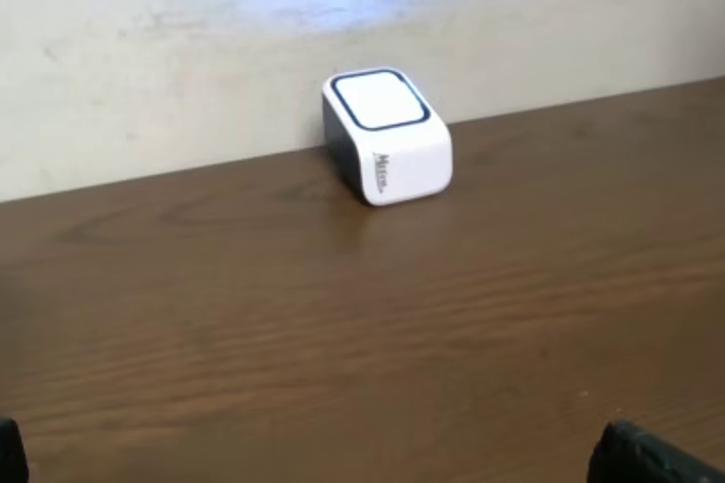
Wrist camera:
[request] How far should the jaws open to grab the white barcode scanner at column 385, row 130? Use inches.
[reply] About 4 in.
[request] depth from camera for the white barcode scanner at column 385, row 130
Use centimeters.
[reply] I'd say 50 cm.
